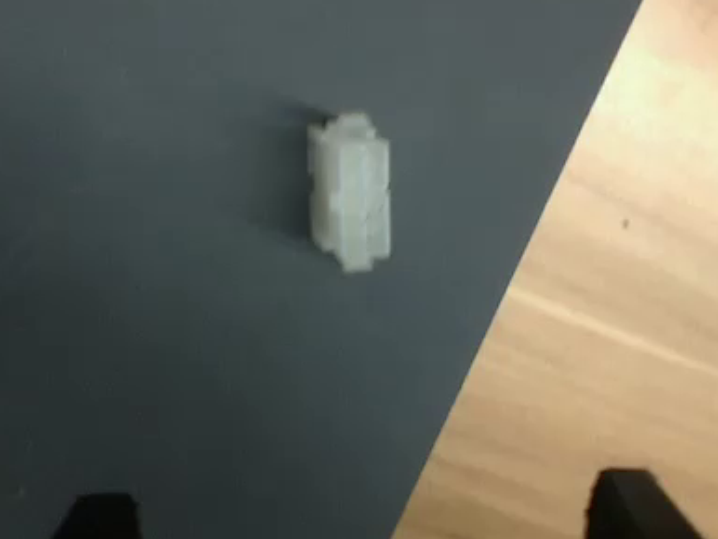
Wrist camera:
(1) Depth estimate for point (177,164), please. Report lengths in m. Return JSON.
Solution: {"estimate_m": 0.232}
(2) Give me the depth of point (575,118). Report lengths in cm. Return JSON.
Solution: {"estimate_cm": 25.3}
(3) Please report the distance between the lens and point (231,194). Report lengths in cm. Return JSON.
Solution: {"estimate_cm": 23.6}
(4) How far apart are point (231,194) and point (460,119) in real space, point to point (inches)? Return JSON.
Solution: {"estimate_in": 2.1}
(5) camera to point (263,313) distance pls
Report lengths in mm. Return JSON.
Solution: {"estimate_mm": 245}
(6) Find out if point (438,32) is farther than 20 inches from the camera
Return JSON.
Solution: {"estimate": false}
